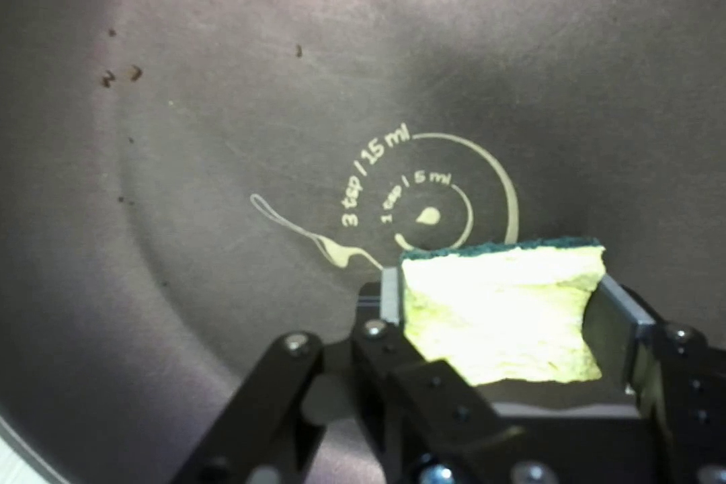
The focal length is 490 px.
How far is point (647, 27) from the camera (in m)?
0.138
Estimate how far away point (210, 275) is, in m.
0.198
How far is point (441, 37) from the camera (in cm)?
14.8
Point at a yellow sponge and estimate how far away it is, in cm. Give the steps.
Position in the image: (505, 335)
Opposite edges: (501, 244), (509, 379)
Size in the image = sqrt((509 - 501)^2 + (379 - 244)^2) = 135 px
True size ≈ 4.4 cm
Depth = focal length * true size / size in the image = 490 * 4.4 / 135 = 16.0 cm
